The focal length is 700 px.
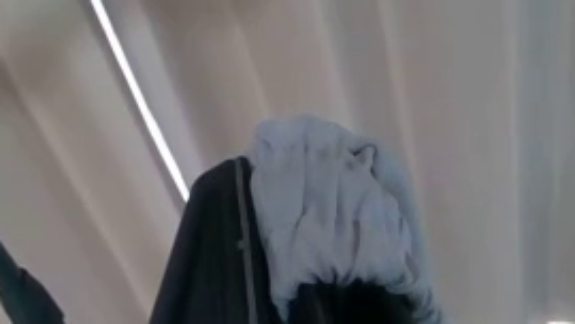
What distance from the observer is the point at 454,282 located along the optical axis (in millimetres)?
1043

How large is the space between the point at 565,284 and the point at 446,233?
0.900 ft

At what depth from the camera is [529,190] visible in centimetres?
93.9

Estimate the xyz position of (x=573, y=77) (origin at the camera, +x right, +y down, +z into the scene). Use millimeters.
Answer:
(328, -95, 853)

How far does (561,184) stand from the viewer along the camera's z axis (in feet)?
3.166

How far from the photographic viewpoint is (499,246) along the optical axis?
0.990m

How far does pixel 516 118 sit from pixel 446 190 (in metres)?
0.128

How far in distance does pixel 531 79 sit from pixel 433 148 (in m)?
0.131

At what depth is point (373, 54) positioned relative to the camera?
767mm

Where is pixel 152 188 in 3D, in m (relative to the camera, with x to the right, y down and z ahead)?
(-0.153, 0.030, 0.774)

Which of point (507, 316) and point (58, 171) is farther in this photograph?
point (507, 316)

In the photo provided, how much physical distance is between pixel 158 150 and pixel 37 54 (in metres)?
0.163

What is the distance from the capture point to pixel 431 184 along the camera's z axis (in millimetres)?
914

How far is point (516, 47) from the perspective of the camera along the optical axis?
78.7 cm

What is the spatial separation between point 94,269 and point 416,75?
1.484 ft

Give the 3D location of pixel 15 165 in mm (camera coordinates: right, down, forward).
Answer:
(-294, 3, 727)

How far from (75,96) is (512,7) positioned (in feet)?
1.497

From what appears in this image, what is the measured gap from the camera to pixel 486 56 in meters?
0.793

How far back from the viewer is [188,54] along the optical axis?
69.8cm
